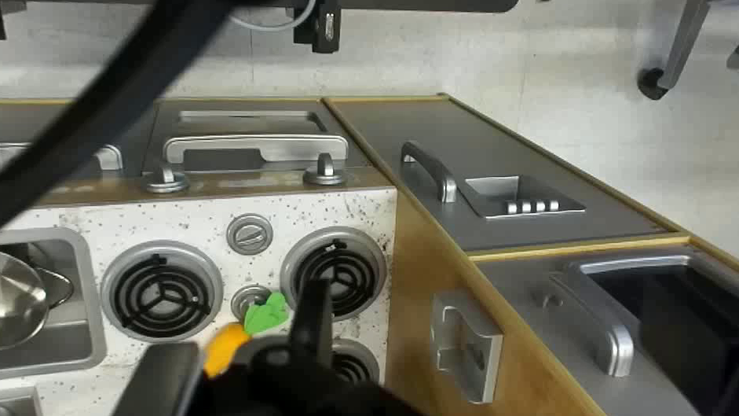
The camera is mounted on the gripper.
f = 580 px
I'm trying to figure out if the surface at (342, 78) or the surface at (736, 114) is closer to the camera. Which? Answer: the surface at (342, 78)
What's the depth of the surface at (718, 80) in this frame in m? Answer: 1.45 meters
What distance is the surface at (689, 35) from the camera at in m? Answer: 1.23 meters
